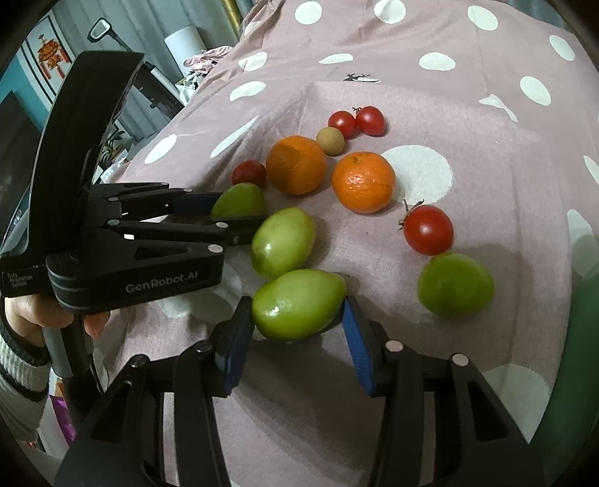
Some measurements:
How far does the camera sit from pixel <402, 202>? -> about 15.1 cm
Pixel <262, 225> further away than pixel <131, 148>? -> no
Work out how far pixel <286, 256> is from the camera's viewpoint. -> about 12.7 cm
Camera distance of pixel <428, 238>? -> about 11.2 cm
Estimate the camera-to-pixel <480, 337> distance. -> about 8.3 cm
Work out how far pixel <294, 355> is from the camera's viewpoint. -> about 11.6 cm
